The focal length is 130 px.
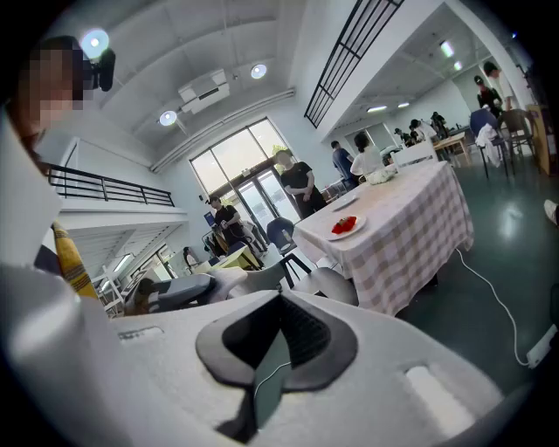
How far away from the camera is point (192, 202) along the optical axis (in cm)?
411.2

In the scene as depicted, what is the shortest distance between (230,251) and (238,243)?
20.2 cm

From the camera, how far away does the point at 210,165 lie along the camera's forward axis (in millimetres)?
4337

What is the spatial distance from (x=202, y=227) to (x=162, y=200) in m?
1.69

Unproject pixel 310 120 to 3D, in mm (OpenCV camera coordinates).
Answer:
(1167, -4111, 4425)

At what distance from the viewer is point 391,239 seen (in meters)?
0.29

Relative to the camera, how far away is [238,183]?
14.637 feet

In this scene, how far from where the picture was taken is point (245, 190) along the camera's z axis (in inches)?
179.08

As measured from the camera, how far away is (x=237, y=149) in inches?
173.96

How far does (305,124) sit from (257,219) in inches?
164.46

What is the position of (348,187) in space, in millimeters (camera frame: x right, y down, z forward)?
(1905, -1025, 3409)

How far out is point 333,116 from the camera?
3314 mm

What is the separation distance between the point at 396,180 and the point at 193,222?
16.795 feet

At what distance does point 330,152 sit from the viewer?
4.48 meters

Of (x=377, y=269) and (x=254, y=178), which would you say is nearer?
(x=377, y=269)

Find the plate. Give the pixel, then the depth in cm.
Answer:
(361, 226), 34.4 cm

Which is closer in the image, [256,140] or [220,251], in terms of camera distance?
[220,251]
